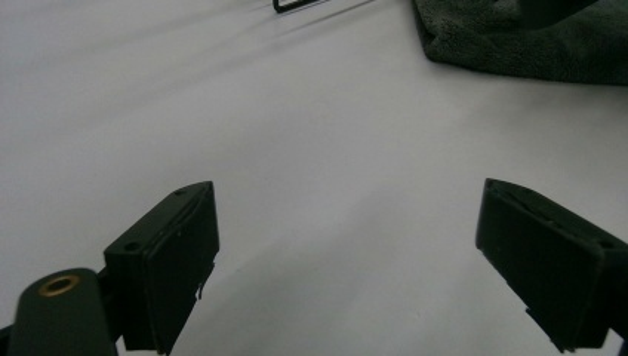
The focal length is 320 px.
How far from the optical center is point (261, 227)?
14.2 centimetres

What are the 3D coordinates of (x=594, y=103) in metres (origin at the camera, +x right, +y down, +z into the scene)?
(0.188, -0.050, 0.214)

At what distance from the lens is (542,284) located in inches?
2.82

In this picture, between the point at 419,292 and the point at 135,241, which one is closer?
the point at 135,241

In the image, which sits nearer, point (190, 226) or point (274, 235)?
point (190, 226)

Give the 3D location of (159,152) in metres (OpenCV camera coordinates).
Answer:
(-0.078, -0.013, 0.161)

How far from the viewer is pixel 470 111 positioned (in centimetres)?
19.9

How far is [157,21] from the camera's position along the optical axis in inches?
8.92

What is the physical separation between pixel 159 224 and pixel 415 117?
16.1 centimetres

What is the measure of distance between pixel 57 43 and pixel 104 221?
0.14 metres

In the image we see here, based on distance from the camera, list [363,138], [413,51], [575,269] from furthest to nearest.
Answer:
[413,51]
[363,138]
[575,269]

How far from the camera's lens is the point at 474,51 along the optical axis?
21.3cm

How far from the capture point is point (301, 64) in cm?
21.1

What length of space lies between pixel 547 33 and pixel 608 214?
0.430 ft

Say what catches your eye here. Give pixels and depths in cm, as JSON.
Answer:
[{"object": "towel", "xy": [519, 37], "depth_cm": 21.7}]

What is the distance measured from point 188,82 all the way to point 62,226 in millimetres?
102

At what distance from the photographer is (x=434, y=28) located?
22.7 cm

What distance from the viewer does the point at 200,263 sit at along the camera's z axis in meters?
0.08
